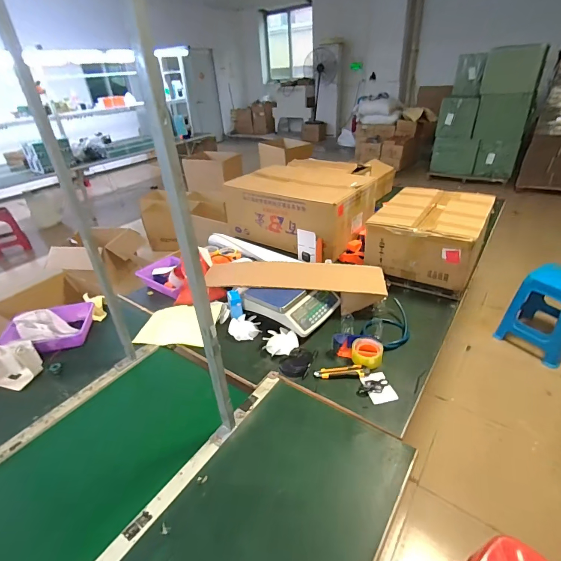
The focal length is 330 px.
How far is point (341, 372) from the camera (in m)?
0.97
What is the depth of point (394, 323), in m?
1.10
